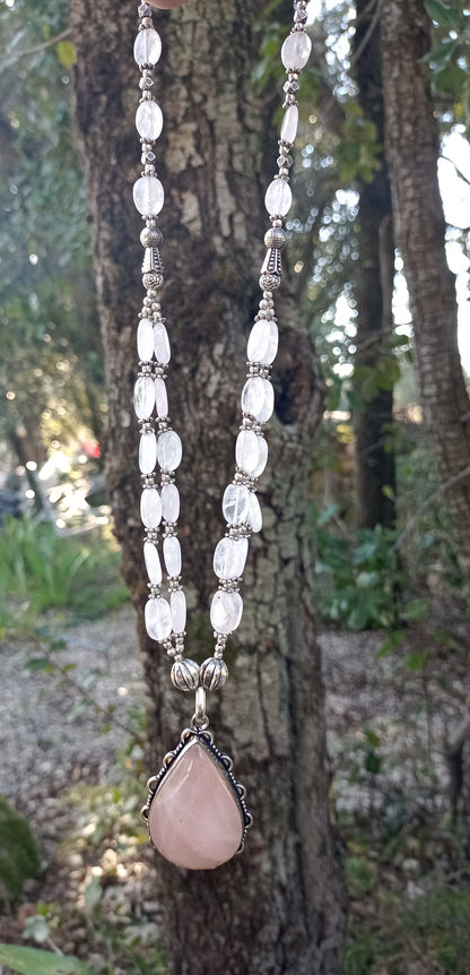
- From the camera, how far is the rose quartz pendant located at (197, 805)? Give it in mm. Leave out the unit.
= 251
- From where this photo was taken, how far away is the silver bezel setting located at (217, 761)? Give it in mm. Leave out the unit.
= 259
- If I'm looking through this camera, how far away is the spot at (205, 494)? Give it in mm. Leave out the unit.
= 287
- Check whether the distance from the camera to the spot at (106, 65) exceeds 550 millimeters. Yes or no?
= No.
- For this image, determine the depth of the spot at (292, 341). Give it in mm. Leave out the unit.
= 290
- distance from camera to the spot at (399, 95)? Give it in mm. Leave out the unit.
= 333
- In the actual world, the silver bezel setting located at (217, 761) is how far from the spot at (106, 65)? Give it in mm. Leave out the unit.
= 217
